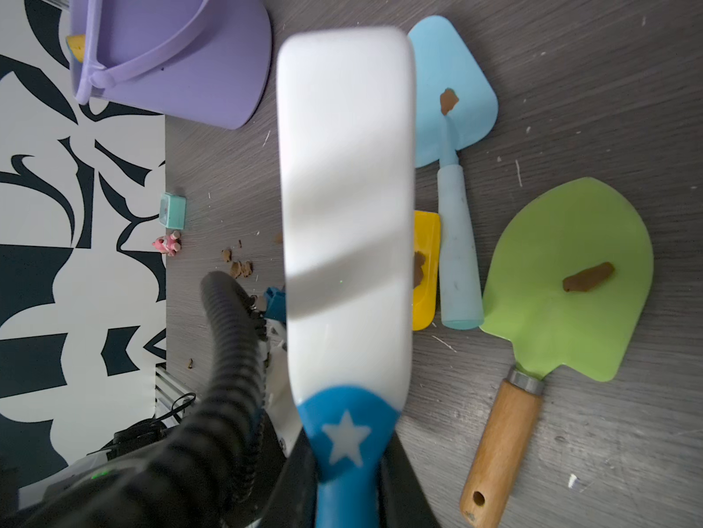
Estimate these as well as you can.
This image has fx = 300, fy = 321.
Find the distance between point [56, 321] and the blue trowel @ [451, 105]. 0.773 m
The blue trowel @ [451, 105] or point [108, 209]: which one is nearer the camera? the blue trowel @ [451, 105]
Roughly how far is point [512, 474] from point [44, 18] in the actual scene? 0.943 m
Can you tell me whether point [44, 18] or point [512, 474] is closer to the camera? point [512, 474]
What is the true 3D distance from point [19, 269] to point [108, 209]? 0.175 m
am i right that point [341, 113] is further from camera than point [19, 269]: no
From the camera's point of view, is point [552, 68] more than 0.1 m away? yes
